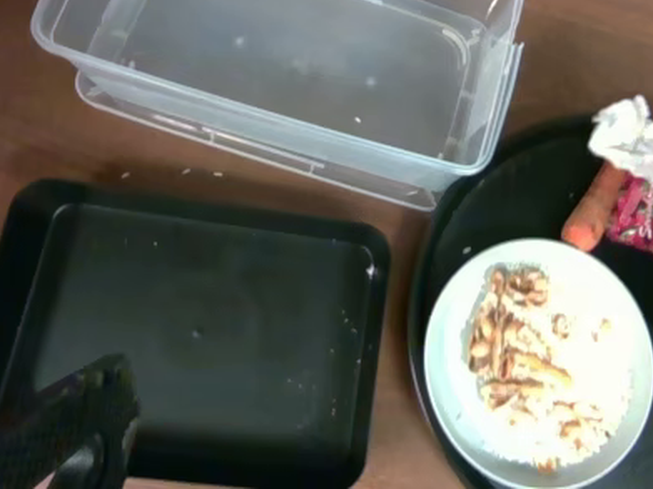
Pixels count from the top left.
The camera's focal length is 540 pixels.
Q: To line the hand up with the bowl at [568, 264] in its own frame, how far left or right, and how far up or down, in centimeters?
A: The alignment correction needed for the bowl at [568, 264] in the gripper frame is 13.5 cm right and 18.1 cm down.
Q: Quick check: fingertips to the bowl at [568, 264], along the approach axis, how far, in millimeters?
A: The bowl at [568, 264]: 306 mm.
